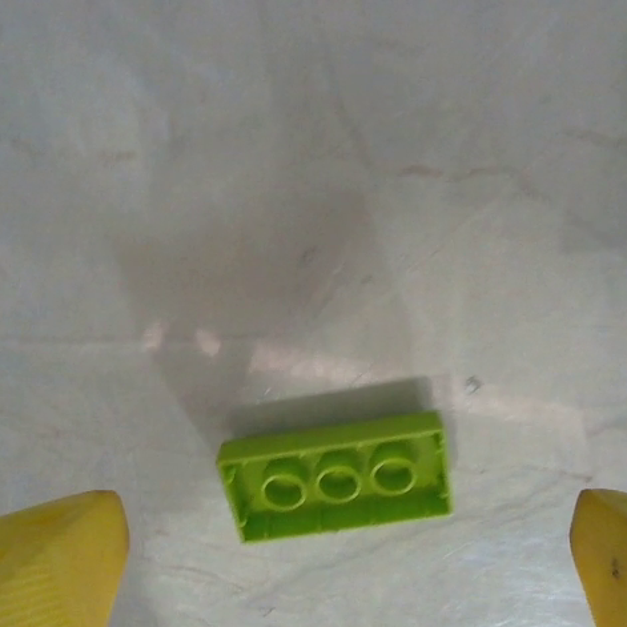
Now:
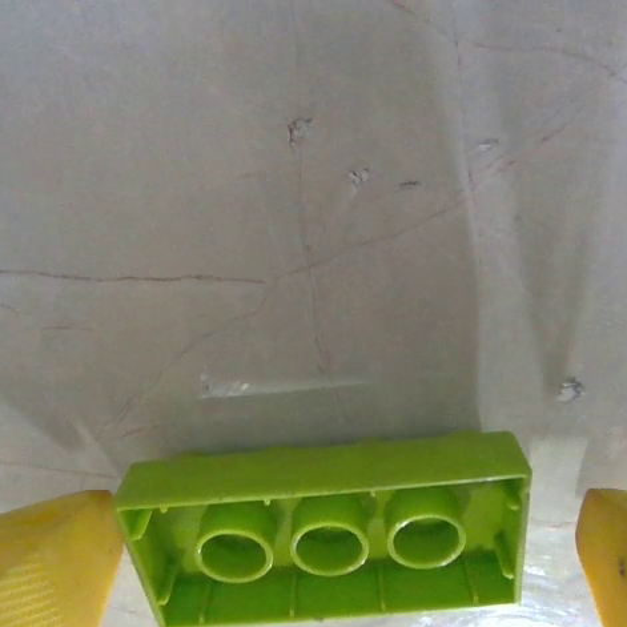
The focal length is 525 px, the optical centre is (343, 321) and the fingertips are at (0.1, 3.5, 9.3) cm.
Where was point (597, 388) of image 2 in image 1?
[487, 384]
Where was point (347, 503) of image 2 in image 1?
[347, 457]
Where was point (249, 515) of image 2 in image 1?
[290, 467]
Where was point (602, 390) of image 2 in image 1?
[490, 385]
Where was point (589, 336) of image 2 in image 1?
[477, 354]
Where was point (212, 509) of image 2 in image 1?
[270, 463]
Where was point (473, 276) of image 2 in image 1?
[406, 327]
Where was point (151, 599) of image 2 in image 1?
[236, 522]
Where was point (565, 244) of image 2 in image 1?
[455, 306]
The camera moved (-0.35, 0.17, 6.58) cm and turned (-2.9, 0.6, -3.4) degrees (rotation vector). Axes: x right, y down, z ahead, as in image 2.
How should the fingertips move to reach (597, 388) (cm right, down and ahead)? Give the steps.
Match in image 1: (487, 384)
Lens distortion: small
Without the rotation = (487, 384) rotated by (2.9, -0.6, 3.4) degrees = (477, 365)
Disparity in x = 477 − 597 = -120 px
Pixels from centre = 477 − 343 = 134 px
Depth = (focal length × move right − pixels from centre × move ahead) ÷ disparity = (525 × (-0.35) − 134 × 6.58) ÷ (-120) = (-183.75 − 881.72) ÷ (-120) = -1065.47 ÷ (-120) = 8.9 cm
Right of the camera = (x − centre x) × depth ÷ focal length = (597 − 343) × 8.9 ÷ 525 = 4.3 cm
Down from the camera = (y − centre y) × depth ÷ focal length = (388 − 321) × 8.9 ÷ 525 = 1.1 cm
From the fingertips = (right, down, depth) − fingertips = (4.3, 1.1, 8.9) − (0.1, 3.5, 9.3) = (4.2, -2.4, -0.4) cm
Would the fingertips close on that exact spot? no
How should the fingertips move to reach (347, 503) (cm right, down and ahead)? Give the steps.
Match in image 1: (347, 457)
Lens distortion: small
Without the rotation = (347, 457) rotated by (2.9, -0.6, 3.4) degrees = (334, 429)
Disparity in y = 429 − 503 = -74 px
Pixels from centre = 429 − 321 = 108 px
Depth = (focal length × move down − pixels from centre × move ahead) ÷ disparity = (525 × 0.17 − 108 × 6.58) ÷ (-74) = (89.25 − 710.64) ÷ (-74) = -621.39 ÷ (-74) = 8.4 cm
Right of the camera = (x − centre x) × depth ÷ focal length = (347 − 343) × 8.4 ÷ 525 = 0.1 cm
Down from the camera = (y − centre y) × depth ÷ focal length = (503 − 321) × 8.4 ÷ 525 = 2.9 cm
From the fingertips = (right, down, depth) − fingertips = (0.1, 2.9, 8.4) − (0.1, 3.5, 9.3) = (0.0, -0.6, -0.9) cm
Would the fingertips close on that exact spot? yes
